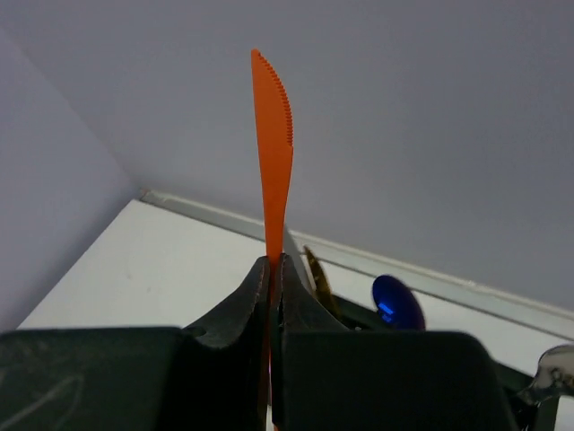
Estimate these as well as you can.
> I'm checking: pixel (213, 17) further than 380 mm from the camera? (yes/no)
no
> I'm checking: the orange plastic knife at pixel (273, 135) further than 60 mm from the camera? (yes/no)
yes
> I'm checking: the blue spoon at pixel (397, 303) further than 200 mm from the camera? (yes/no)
yes
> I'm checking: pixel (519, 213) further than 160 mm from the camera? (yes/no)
yes
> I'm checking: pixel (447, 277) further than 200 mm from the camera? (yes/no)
yes
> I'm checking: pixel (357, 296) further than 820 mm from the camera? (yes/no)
no
